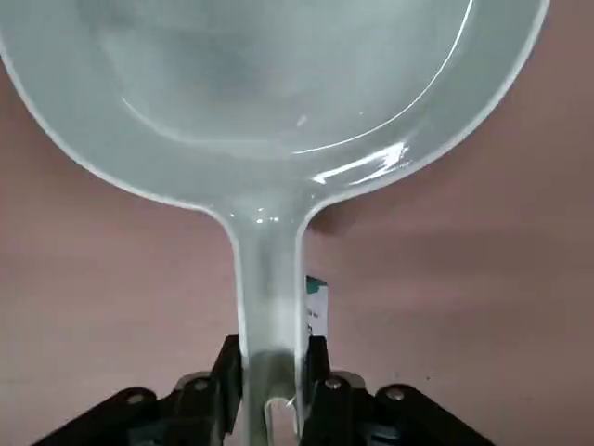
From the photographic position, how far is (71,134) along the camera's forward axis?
0.504 ft

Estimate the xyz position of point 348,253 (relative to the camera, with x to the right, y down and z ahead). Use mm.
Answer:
(34, 19, 244)

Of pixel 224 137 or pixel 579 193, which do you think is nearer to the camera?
pixel 224 137

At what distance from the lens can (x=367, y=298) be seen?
0.260 metres

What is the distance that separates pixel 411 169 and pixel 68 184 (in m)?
0.215

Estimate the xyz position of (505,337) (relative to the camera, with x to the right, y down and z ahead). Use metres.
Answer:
(0.157, 0.086, 0.270)

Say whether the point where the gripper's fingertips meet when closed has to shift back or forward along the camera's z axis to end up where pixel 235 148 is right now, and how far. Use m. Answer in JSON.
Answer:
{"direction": "forward", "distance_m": 0.042}

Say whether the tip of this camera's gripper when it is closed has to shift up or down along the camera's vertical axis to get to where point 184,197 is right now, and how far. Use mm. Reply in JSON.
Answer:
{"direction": "up", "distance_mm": 66}

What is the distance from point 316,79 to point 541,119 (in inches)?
5.14

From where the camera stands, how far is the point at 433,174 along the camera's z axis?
0.220 m

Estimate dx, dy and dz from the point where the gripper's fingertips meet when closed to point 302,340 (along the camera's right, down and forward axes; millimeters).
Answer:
(10, -8, -11)

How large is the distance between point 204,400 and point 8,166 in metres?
0.220

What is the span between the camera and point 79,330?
285 millimetres

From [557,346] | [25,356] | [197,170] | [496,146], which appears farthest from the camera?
[25,356]

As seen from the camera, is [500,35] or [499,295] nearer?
[500,35]

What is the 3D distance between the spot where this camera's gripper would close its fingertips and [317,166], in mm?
90

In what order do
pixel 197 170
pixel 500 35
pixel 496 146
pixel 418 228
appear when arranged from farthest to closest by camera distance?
pixel 418 228
pixel 496 146
pixel 197 170
pixel 500 35

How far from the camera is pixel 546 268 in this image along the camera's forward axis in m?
0.244

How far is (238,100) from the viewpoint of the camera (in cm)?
20.0

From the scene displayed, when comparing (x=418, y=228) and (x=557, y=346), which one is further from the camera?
(x=557, y=346)

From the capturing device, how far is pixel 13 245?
9.96 inches

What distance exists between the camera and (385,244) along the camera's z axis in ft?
0.789

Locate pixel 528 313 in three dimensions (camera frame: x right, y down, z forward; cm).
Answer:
(16.8, 6.5, 26.0)

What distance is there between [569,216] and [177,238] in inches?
10.09

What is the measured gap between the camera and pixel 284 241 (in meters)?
0.151

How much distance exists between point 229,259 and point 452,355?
7.38 inches

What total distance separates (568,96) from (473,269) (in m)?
0.117
